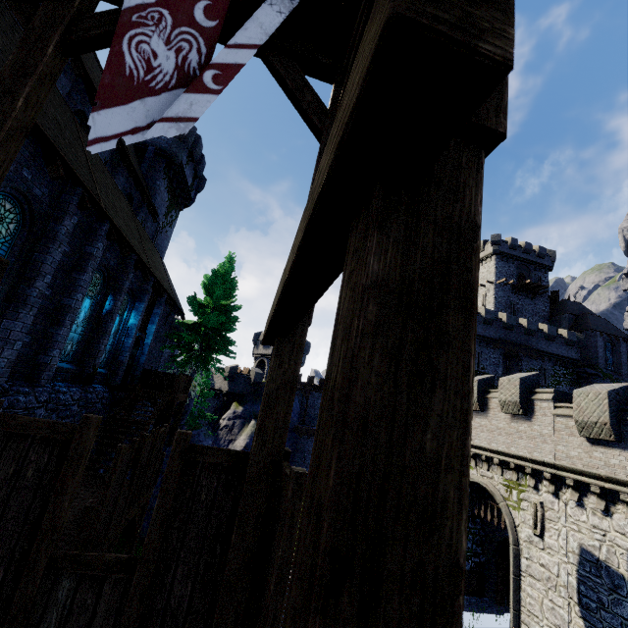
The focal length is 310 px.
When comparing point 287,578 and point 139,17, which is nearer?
point 287,578

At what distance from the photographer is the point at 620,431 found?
38.2ft

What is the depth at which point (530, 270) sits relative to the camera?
161ft

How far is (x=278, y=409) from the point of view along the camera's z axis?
11.3ft

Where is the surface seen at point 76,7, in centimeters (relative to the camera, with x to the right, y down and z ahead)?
(-308, -396, 406)

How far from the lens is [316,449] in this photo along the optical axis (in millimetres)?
874

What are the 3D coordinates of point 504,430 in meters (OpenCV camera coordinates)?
(10.11, 6.16, 16.64)

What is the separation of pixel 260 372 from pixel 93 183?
107 feet

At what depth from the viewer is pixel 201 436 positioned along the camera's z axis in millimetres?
19578

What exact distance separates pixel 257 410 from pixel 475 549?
25.2 meters

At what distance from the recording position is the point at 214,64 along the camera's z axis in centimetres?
369

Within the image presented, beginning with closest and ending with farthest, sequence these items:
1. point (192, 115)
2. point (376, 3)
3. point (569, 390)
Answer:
point (376, 3)
point (192, 115)
point (569, 390)

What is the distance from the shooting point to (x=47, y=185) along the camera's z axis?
8.68 m

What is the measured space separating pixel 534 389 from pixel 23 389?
68.3 feet

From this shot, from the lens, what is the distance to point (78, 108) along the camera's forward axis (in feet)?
43.5

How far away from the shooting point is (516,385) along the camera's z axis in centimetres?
1596

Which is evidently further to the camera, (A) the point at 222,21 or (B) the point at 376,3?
(A) the point at 222,21

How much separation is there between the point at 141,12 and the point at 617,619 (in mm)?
20272

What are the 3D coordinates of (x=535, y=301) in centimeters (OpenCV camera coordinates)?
(3385, -188, 4803)

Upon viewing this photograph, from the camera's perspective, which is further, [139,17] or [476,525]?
[476,525]

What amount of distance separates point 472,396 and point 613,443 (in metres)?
16.1

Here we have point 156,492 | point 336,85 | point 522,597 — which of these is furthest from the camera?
point 156,492

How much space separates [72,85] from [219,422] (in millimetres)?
33208
